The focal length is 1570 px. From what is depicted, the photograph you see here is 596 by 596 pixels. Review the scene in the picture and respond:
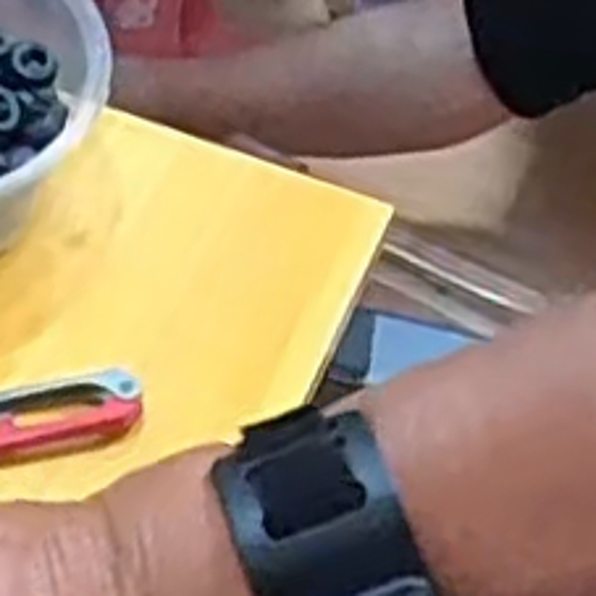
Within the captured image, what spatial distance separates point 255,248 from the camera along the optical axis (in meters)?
0.52

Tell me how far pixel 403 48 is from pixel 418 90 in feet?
0.11

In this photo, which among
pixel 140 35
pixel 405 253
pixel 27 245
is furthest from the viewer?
pixel 140 35

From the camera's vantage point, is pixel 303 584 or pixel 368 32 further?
pixel 368 32

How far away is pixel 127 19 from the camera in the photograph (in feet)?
4.17

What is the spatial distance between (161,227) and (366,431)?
0.604ft

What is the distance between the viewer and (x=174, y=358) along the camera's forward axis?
19.13 inches

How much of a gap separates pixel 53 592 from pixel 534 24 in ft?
2.47

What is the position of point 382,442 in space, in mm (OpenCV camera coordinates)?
(18, 31, 346)

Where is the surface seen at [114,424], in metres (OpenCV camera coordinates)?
(-0.051, 0.035, 0.439)

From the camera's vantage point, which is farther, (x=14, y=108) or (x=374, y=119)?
(x=374, y=119)

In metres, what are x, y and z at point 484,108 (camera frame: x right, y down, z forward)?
(0.127, -0.129, 1.073)

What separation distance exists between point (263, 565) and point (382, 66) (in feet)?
2.54

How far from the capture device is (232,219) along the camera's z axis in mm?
522

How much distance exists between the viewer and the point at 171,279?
0.51 meters

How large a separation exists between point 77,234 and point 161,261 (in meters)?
0.03

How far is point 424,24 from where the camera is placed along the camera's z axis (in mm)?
1050

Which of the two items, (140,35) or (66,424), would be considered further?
(140,35)

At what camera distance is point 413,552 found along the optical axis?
336mm

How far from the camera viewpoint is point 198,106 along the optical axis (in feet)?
3.63

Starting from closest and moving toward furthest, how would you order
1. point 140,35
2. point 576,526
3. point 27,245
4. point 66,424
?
1. point 576,526
2. point 66,424
3. point 27,245
4. point 140,35

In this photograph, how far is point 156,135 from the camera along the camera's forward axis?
525 mm

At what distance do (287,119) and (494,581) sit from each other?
79.9cm
